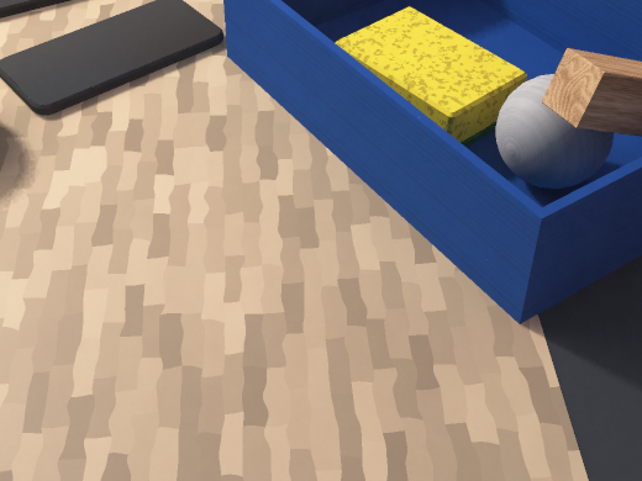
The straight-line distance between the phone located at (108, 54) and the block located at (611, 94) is 0.349 metres.
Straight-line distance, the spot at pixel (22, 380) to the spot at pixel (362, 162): 0.231 metres.
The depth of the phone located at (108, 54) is 0.686 metres.
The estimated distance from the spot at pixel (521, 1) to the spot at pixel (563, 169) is 0.203 metres.
